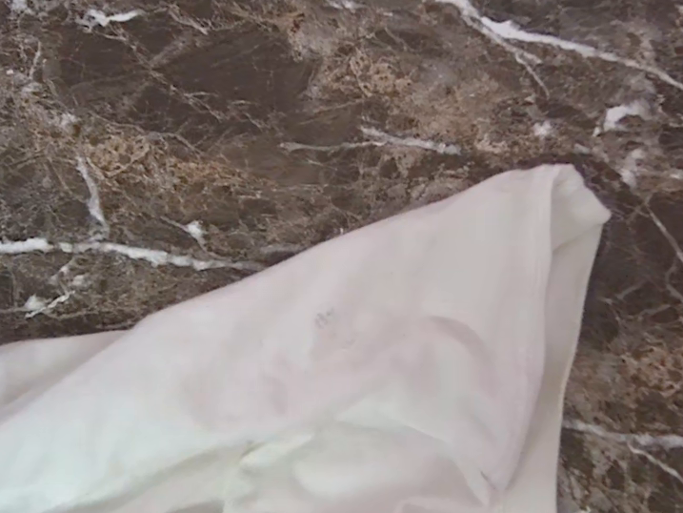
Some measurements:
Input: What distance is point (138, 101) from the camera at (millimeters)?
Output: 307
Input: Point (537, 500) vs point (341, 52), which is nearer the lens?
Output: point (537, 500)
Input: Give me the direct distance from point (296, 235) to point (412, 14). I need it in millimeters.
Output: 124
